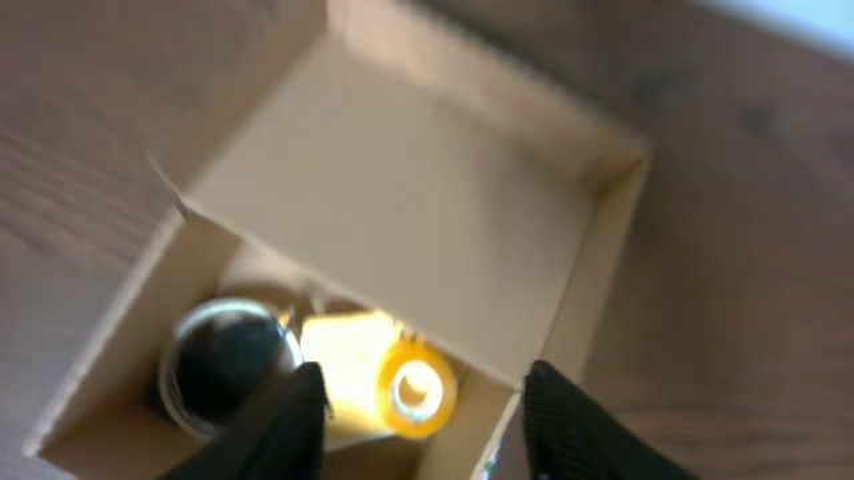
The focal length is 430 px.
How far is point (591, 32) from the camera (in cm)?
33.1
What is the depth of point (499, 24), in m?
0.326
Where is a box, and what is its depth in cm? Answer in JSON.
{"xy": [402, 180], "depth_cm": 23.4}
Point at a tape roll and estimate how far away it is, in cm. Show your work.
Location: (416, 379)
Opposite edges: (378, 380), (456, 399)
Size in the image = √((456 − 378)² + (399 − 380)²) = 80 px
Actual size ≈ 5.1 cm
Depth = focal length × actual size ÷ size in the image = 430 × 5.1 ÷ 80 = 27.4 cm
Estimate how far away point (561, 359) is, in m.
0.202
